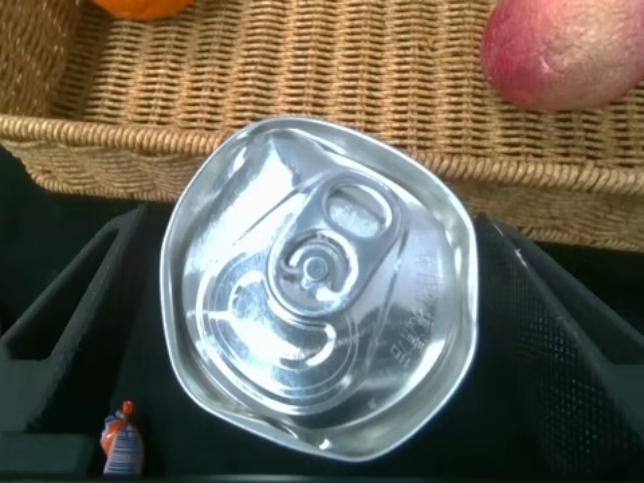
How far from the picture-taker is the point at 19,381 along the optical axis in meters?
0.069

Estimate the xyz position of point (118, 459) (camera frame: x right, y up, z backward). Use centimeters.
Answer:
(-8.4, -9.0, -17.0)

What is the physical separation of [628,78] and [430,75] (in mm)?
89

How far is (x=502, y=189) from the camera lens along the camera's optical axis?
177 mm

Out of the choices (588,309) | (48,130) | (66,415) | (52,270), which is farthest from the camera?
(52,270)

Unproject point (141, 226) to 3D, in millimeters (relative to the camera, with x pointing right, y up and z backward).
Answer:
(-47, 4, -110)

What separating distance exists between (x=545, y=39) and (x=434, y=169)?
0.278 feet

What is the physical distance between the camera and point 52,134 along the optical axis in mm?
163

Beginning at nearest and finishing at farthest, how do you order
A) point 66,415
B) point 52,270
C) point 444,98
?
1. point 66,415
2. point 52,270
3. point 444,98

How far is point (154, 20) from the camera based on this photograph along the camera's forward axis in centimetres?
25.8

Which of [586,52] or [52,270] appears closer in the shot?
[586,52]

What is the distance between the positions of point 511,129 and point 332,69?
4.03 inches

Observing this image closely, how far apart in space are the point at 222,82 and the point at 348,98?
0.239 feet

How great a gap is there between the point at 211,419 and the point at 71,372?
13.4cm

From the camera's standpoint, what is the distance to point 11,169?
0.231 metres

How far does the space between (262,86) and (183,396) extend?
17.1cm

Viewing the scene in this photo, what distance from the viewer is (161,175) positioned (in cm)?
19.2

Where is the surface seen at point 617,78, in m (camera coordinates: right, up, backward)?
(0.125, 0.069, -0.198)

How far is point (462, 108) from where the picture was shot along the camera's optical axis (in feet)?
0.798

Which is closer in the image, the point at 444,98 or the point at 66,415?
the point at 66,415

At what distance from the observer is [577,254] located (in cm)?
22.4

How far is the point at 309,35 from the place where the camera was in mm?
256

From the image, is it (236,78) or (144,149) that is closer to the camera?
(144,149)
